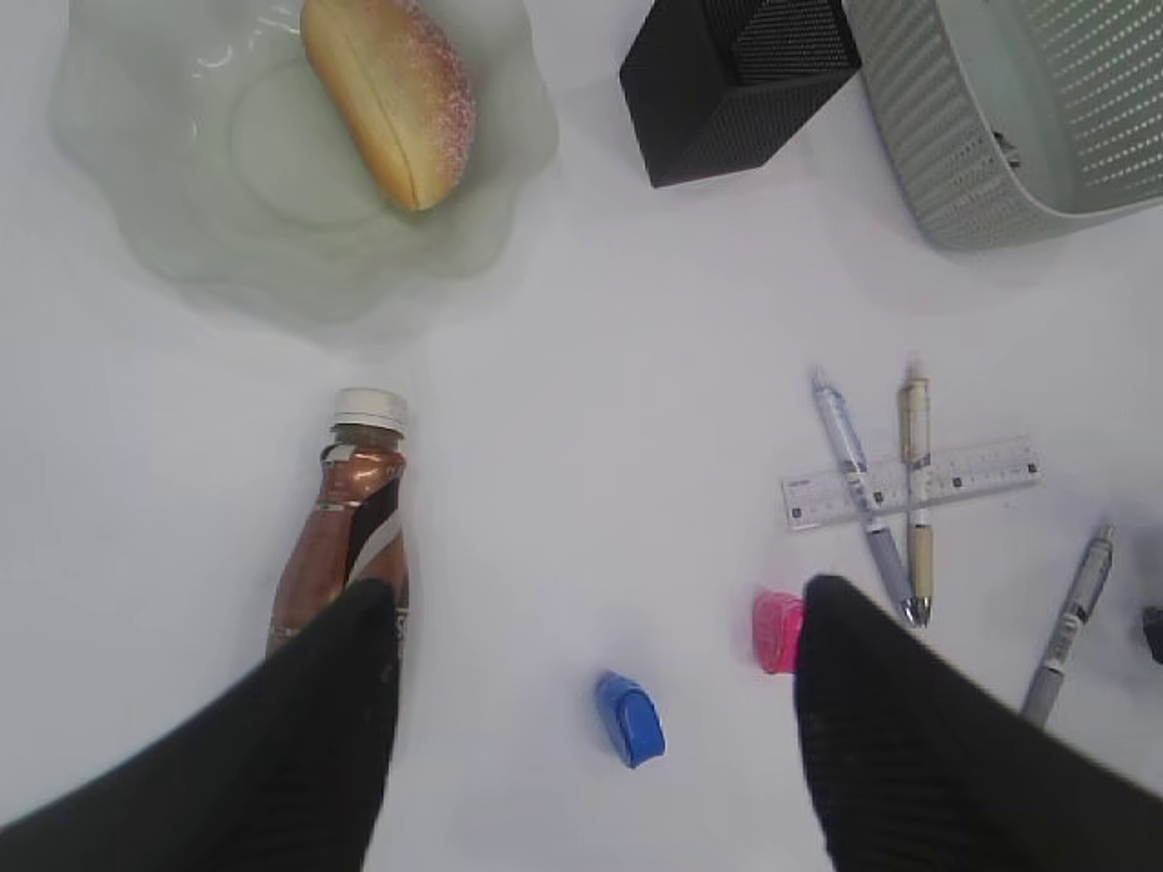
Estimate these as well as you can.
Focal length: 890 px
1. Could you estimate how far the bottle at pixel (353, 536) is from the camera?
0.382 m
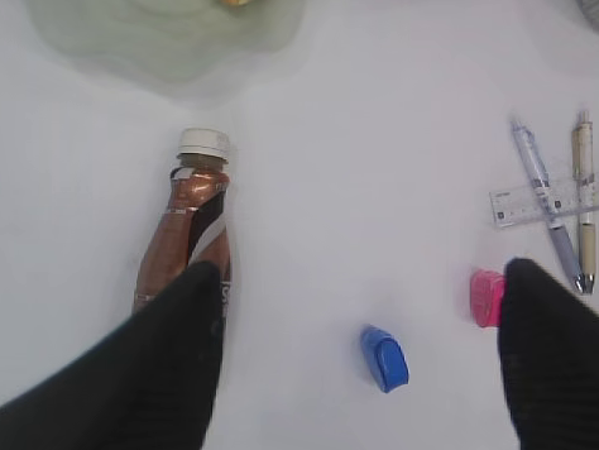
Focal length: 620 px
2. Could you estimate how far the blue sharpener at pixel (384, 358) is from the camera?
0.411 m
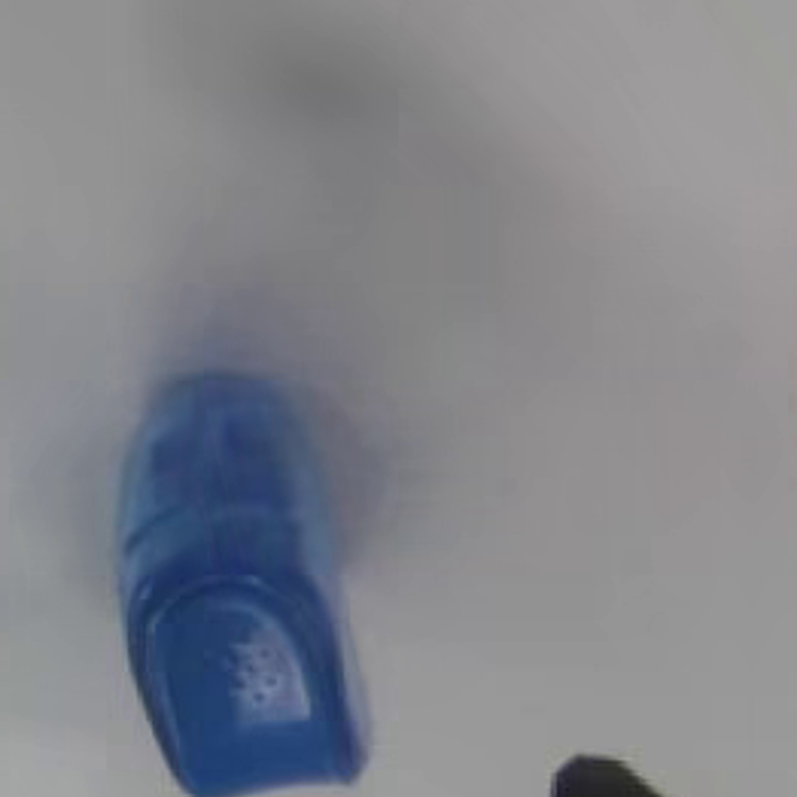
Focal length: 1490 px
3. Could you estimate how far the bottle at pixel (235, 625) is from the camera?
0.126 m
